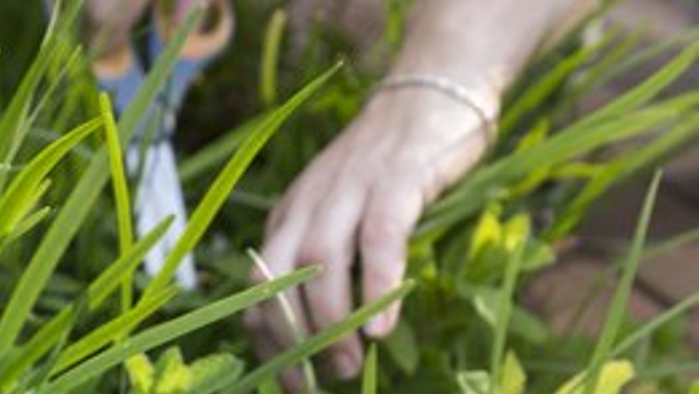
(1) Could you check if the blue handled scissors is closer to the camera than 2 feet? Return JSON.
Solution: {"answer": false}
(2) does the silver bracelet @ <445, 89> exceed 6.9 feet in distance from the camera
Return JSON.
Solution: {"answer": false}
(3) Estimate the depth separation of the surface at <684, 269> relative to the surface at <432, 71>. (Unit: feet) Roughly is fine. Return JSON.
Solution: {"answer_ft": 1}
